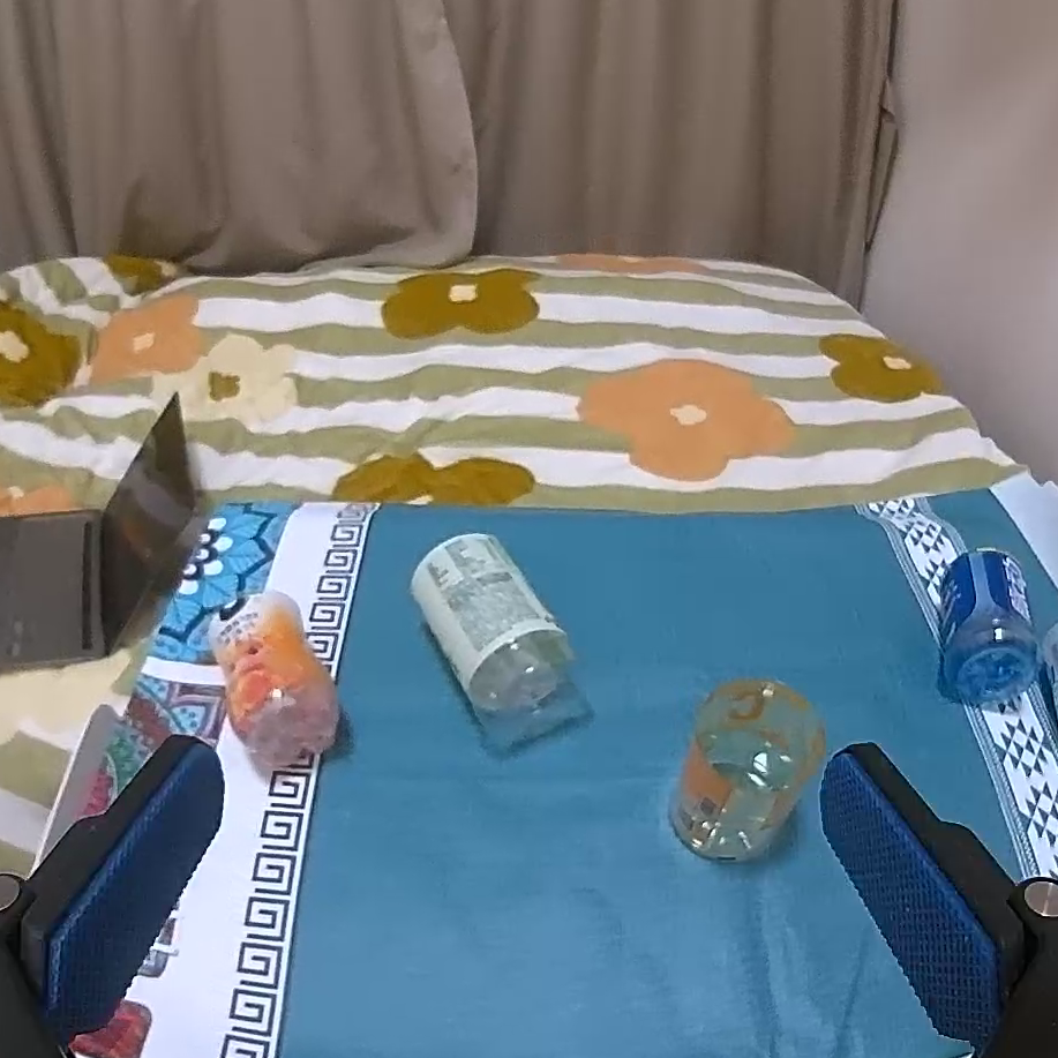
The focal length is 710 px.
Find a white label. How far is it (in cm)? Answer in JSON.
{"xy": [475, 601], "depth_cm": 37.6}
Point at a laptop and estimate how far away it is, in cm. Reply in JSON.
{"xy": [46, 591], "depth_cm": 69.6}
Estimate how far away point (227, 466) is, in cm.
87.3
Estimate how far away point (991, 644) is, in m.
0.360
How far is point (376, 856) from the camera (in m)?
0.328
